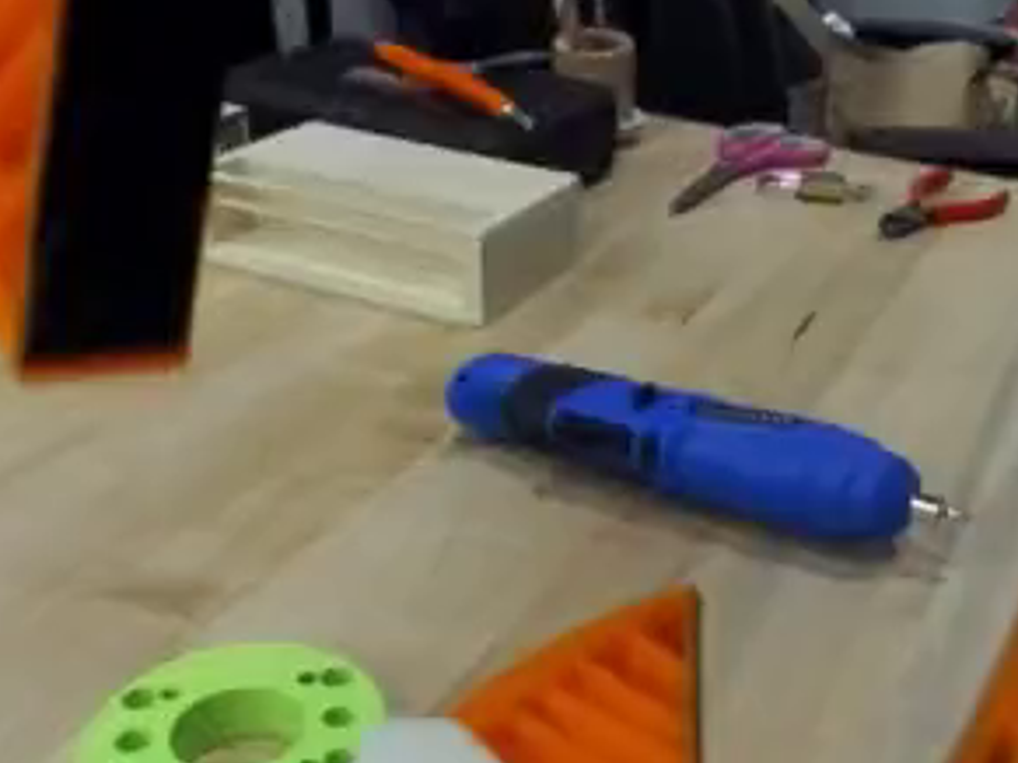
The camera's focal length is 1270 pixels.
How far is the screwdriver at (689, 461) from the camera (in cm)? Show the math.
Real span: about 4.5 cm
Opposite edges: (679, 504), (706, 395)
Apparent span = sqrt((706 - 679)^2 + (504 - 395)^2) = 112 px
Depth = focal length * real span / apparent span = 1270 * 4.5 / 112 = 51.0 cm
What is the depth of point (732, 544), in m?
0.513
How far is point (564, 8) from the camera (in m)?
0.991
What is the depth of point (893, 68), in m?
1.667
